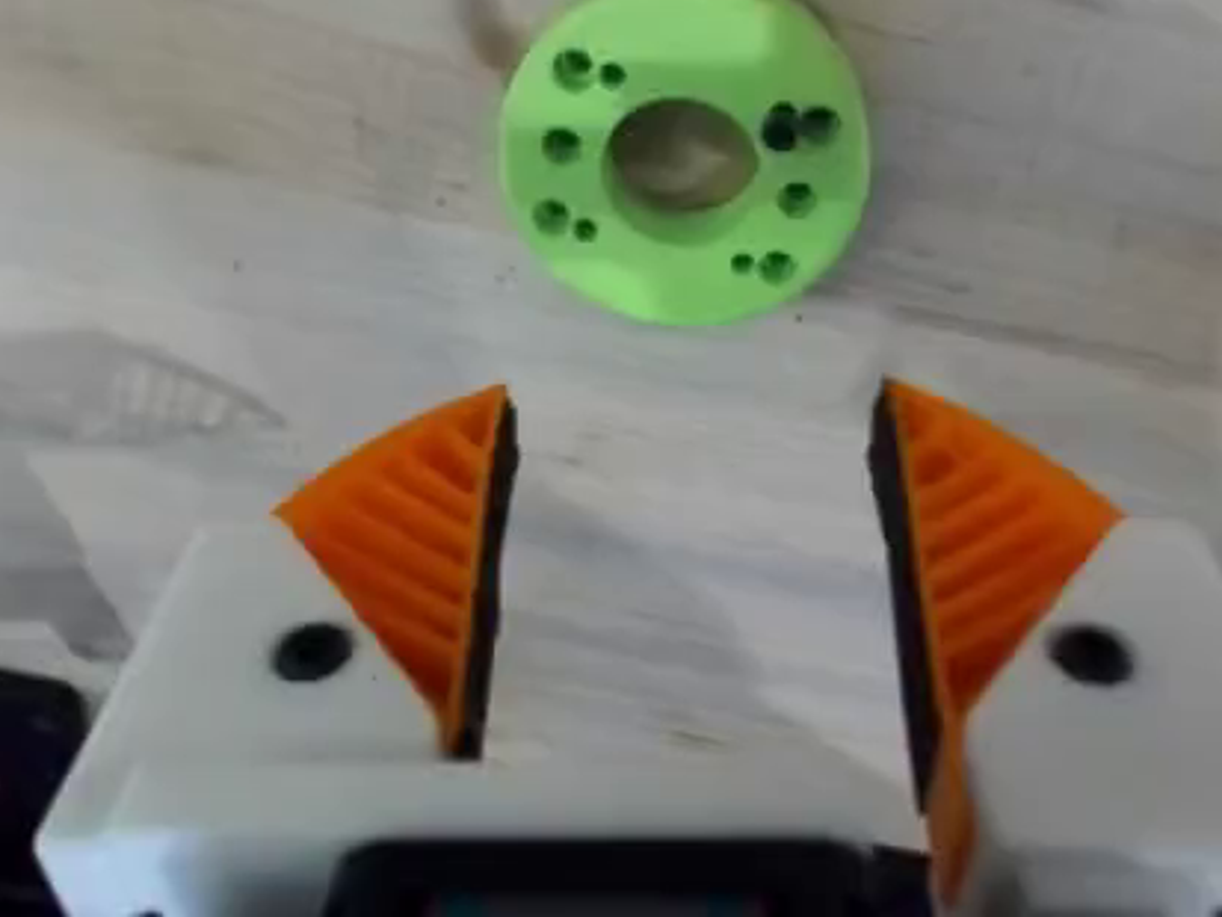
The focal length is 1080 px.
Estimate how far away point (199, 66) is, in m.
0.28
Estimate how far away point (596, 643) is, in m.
0.38
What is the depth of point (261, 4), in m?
0.27
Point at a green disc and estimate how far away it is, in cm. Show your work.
Location: (682, 105)
Opposite edges: (501, 143), (868, 143)
Apparent size = 868 - 501 = 367 px
Physical size ≈ 8.6 cm
Distance from the camera = focal length * physical size / apparent size = 1080 * 8.6 / 367 = 25.3 cm
